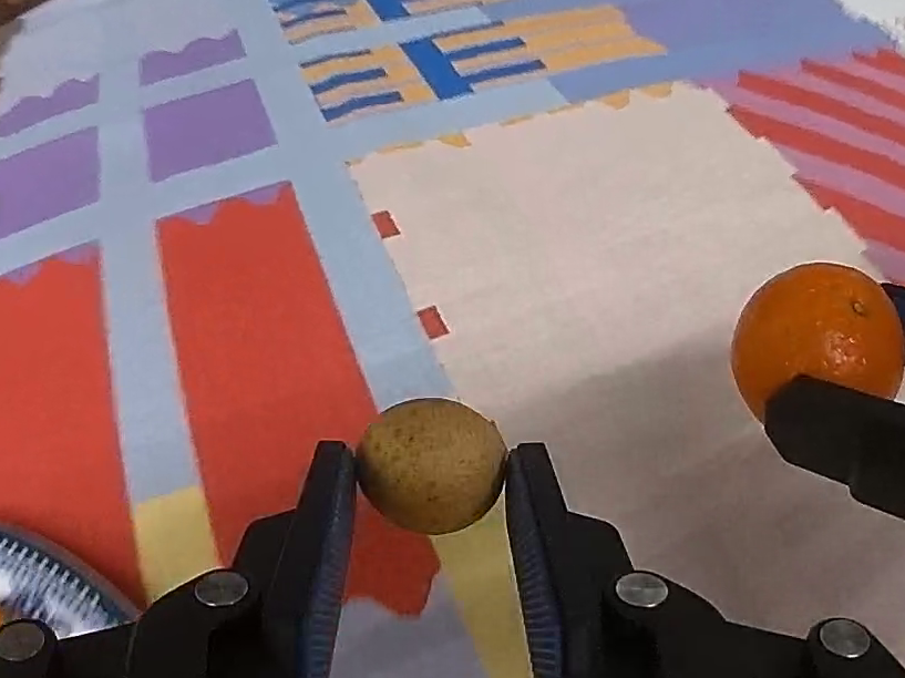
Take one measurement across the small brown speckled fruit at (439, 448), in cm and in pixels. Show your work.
Actual span ≈ 2.5 cm
Edge pixels: (401, 526), (462, 403)
Span in the image = √((462 − 401)² + (526 − 403)²) = 137 px
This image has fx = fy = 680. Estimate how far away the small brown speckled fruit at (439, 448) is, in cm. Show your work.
Distance from the camera = focal length × actual span ÷ span in the image = 680 × 2.5 ÷ 137 = 12.4 cm
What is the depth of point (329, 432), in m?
0.207
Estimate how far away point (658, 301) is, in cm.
23.6
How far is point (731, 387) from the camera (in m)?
0.213
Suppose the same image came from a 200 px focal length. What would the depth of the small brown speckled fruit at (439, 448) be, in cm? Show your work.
Distance from the camera = focal length × actual span ÷ span in the image = 200 × 2.5 ÷ 137 = 3.6 cm
